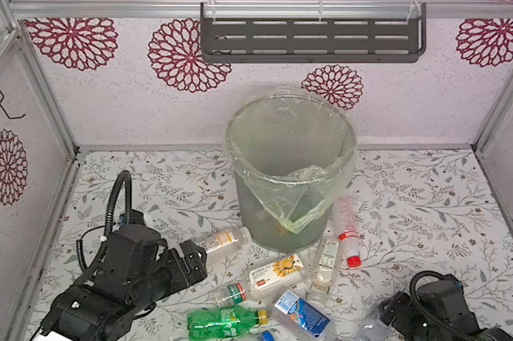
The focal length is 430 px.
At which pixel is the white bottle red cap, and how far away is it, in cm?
(344, 216), 102.0 cm
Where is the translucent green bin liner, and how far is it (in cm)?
(305, 144), 97.0 cm
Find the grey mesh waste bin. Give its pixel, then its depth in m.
(291, 164), 0.809 m
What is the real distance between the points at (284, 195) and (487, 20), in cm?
65.4
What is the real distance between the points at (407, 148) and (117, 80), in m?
0.822
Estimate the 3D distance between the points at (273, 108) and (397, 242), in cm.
43.7
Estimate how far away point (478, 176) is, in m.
1.180
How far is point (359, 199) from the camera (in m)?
1.126
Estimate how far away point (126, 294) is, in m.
0.545
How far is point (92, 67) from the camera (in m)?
1.080
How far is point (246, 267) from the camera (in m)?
0.995
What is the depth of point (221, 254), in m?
0.995
